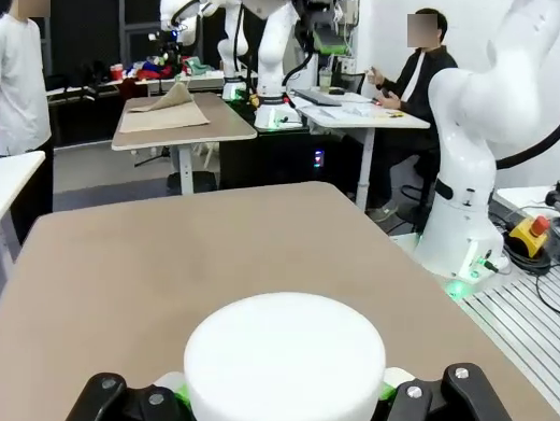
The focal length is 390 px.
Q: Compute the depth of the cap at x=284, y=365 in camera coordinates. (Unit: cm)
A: 9.8cm.
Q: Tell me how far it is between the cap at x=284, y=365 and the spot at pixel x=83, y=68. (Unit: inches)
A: Straight line: 160.1in.
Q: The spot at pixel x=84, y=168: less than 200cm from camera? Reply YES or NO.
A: NO.
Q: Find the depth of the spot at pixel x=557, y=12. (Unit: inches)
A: The depth is 20.3in.
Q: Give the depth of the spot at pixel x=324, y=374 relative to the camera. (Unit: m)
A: The depth is 0.095m.
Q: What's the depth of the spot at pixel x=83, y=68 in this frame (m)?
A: Its depth is about 3.353m.
